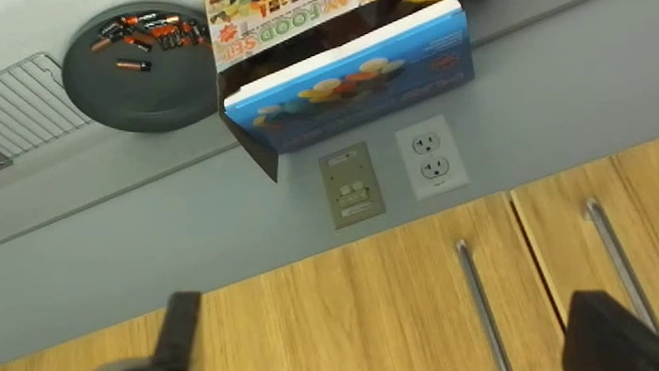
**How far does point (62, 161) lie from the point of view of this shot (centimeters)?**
113.0

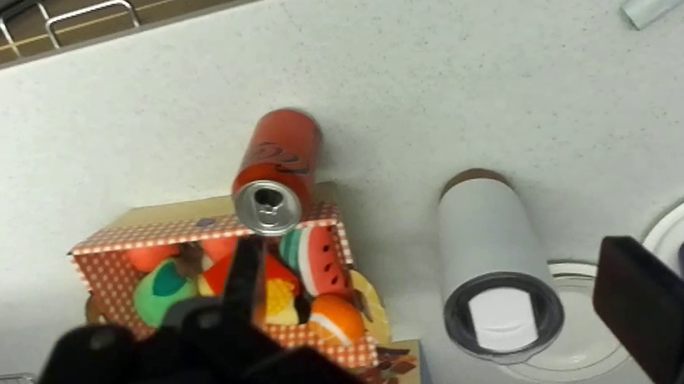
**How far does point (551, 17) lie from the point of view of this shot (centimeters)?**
52.0

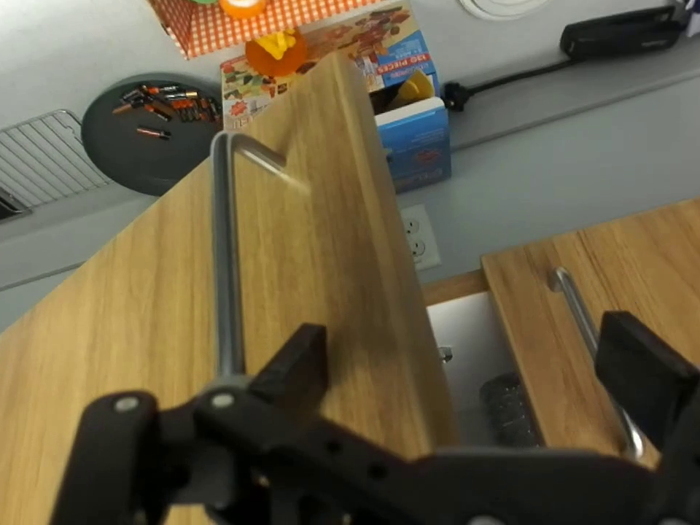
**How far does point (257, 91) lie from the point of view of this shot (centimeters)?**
71.0

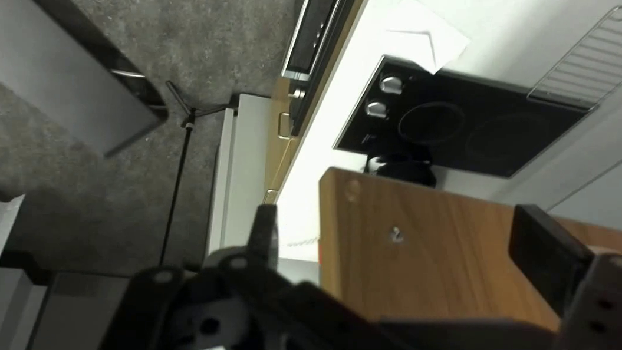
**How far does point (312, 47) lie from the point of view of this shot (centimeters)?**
118.2

